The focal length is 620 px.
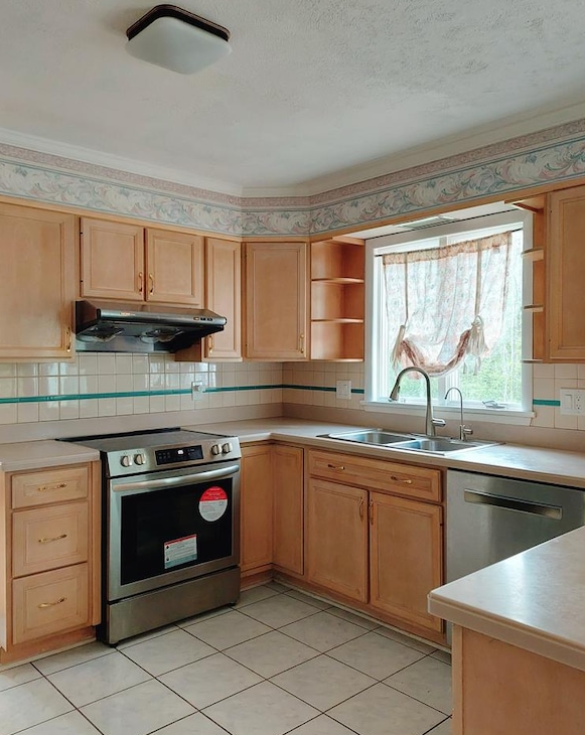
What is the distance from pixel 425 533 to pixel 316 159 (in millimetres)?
2076

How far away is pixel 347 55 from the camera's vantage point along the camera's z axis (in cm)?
228

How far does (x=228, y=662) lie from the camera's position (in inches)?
110

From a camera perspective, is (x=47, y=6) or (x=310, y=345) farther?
(x=310, y=345)

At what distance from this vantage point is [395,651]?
9.54ft

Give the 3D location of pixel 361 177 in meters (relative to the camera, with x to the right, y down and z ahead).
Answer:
(0.41, -1.11, 3.67)

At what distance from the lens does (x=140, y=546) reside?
3.09 m

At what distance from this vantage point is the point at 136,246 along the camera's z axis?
11.5ft

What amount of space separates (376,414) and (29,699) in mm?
2414

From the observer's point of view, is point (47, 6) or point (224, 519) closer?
point (47, 6)

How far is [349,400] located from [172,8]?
8.85 ft

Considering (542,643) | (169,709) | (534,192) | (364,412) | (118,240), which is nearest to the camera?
(542,643)

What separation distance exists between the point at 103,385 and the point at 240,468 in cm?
95

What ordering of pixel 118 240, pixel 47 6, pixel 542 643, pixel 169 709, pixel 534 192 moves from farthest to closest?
pixel 118 240
pixel 534 192
pixel 169 709
pixel 47 6
pixel 542 643

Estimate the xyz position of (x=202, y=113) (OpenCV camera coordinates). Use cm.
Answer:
(-40, -114, 283)

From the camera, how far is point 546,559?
1.47 m

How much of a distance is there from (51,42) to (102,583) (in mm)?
2331

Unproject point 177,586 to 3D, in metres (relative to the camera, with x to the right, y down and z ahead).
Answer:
(-0.59, 1.13, 3.20)

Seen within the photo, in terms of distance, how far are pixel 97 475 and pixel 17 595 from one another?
0.62m

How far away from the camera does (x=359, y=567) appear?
3259 millimetres

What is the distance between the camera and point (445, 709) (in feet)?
7.93

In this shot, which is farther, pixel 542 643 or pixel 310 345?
pixel 310 345

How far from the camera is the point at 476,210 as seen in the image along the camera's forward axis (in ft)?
10.9
